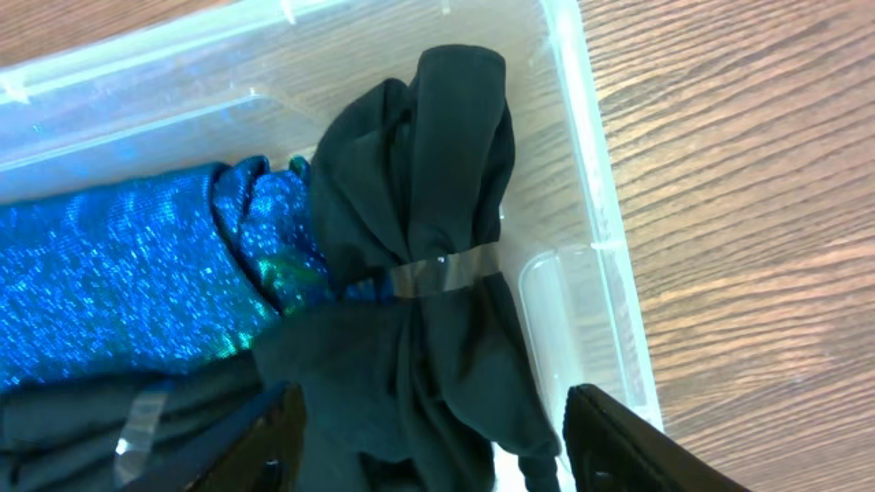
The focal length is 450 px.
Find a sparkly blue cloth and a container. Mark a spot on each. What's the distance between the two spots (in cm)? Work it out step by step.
Sparkly blue cloth: at (156, 265), depth ~ 20.3 cm
Container: at (223, 86), depth ~ 25.4 cm
Difference in the image plane ~ 10.1 cm
Depth difference = 25.4 - 20.3 = 5.1 cm
Total distance = sqrt(difference in the image plane**2 + depth difference**2) = sqrt(10.1**2 + 5.1**2) = 11.3 cm
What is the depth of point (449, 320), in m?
0.151
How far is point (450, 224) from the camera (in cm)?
15.0
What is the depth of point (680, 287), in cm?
25.8
